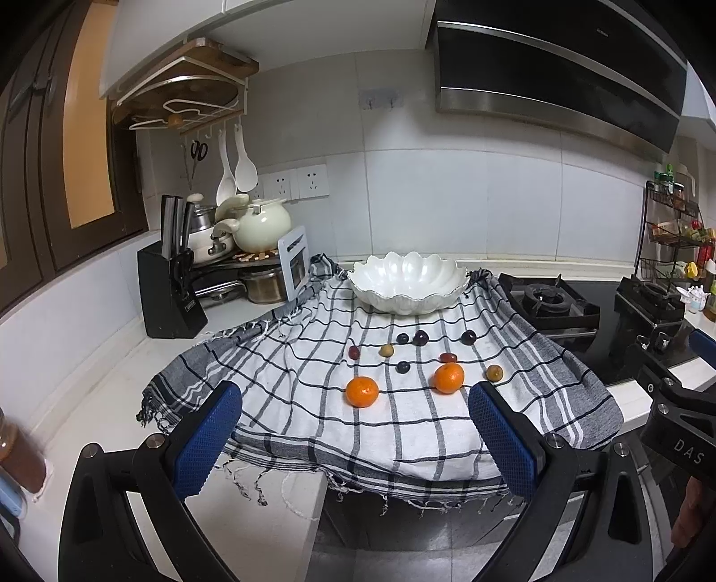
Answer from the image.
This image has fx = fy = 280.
Quick one: depth of pixel (576, 204) (millimetres)?
Roughly 602 millimetres.
Determine whether pixel (526, 169) is located at a distance greater than 400 millimetres from the camera. True or false?
True.
Work out how far pixel (180, 387) is from the camera's viewpoint. Answer in millimetres.
Roughly 415 millimetres.
How far is pixel (576, 204) to pixel (526, 169) (millimetres)?
Roughly 216 millimetres.
Between pixel (180, 387) and pixel (209, 222), what's the distance (millimetres)?
Roughly 452 millimetres.
How far is pixel (560, 203) from me, looking through this camera (millimetres)?
Roughly 617 millimetres.
